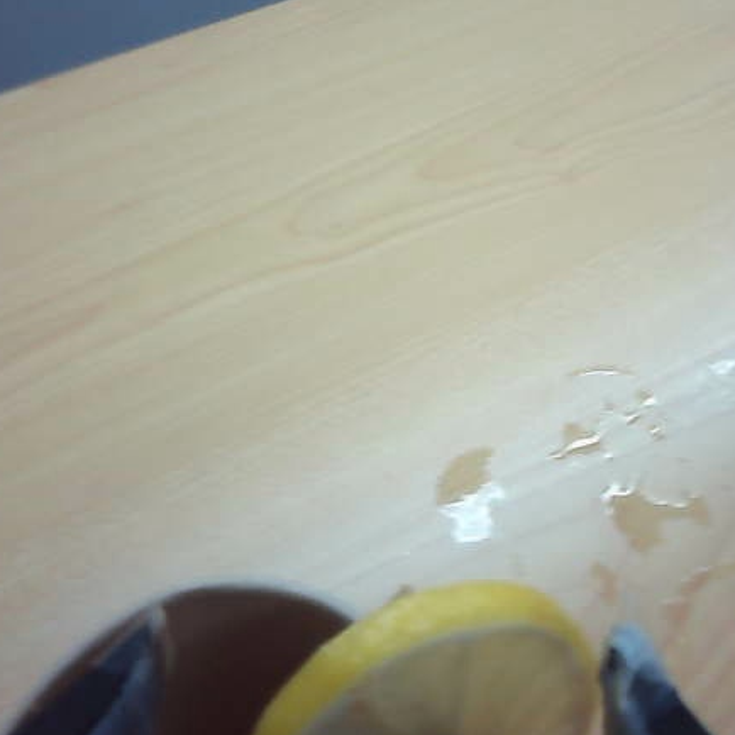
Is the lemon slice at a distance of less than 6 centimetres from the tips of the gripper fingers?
Yes

